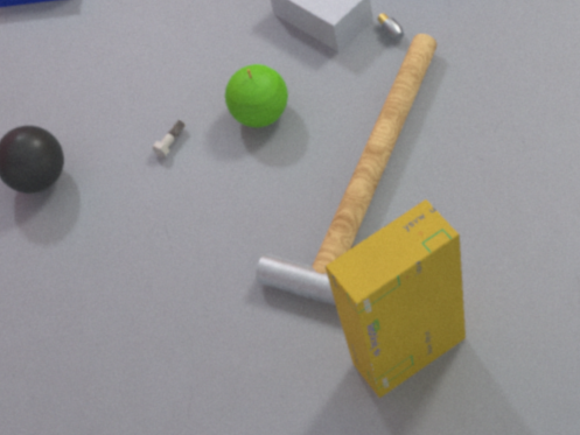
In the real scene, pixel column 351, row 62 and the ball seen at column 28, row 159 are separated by 13.1 inches, point to point.
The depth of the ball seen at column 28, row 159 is 37.6 inches.
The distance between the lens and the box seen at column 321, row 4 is 40.2 inches.
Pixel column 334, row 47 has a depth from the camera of 40.7 inches.
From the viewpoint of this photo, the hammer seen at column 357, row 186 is 36.0 inches away.
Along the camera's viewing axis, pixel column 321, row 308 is 34.8 inches out.
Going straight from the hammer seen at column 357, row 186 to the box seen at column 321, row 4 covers 8.5 inches.
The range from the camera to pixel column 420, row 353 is 32.0 inches.
